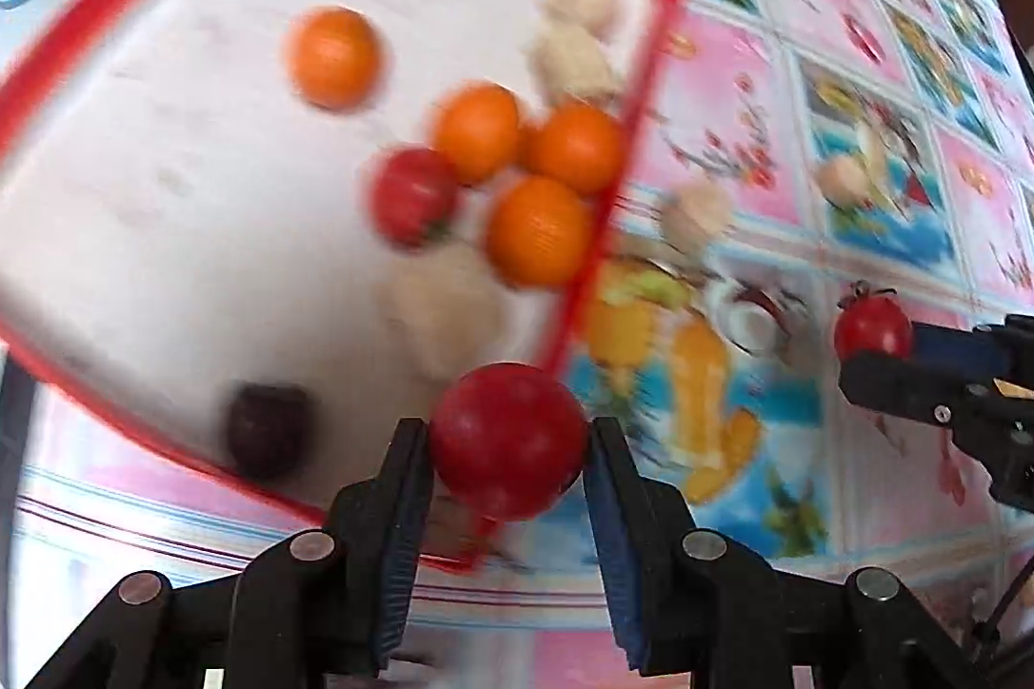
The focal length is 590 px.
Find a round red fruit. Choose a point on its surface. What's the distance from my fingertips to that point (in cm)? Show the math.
Where the fingertips would meet: at (505, 435), depth ≈ 13.1 cm
Round red fruit: at (507, 453), depth ≈ 10.6 cm
Ahead = object depth - fingertip depth = 10.6 - 13.1 = -2.5 cm
Right of the fingertips ≈ 0.1 cm
Down from the fingertips ≈ -0.3 cm
Total distance = √(ahead² + right² + down²) = √((-2.5)² + 0.1² + (-0.3)²) = 2.5 cm
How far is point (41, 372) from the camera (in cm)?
11.6
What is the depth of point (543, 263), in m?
0.18
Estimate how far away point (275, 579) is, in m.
0.07
